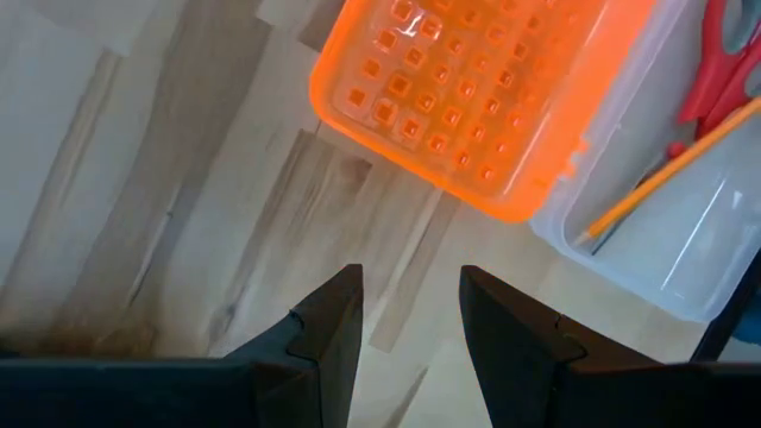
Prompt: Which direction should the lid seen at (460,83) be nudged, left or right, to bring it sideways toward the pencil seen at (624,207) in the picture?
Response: right

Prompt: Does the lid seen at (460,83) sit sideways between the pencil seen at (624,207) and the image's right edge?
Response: no

